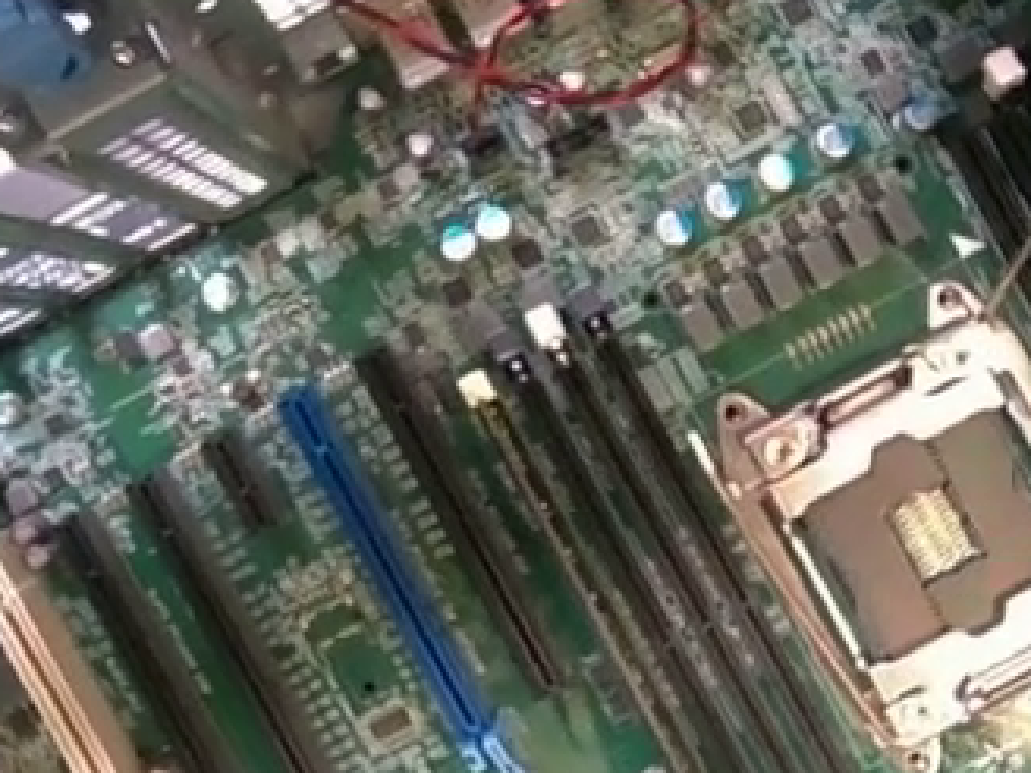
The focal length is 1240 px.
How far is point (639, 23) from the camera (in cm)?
28.5
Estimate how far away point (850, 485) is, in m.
0.29
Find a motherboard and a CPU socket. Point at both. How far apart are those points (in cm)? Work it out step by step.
Motherboard: at (614, 466), depth ≈ 28.7 cm
CPU socket: at (922, 510), depth ≈ 28.8 cm
Offset across the image ≈ 7.3 cm
Depth offset = 28.8 − 28.7 = 0.1 cm
Straight-line distance = √(offset across the image² + depth offset²) = √(7.3² + 0.1²) = 7.3 cm
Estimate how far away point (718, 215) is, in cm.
27.9
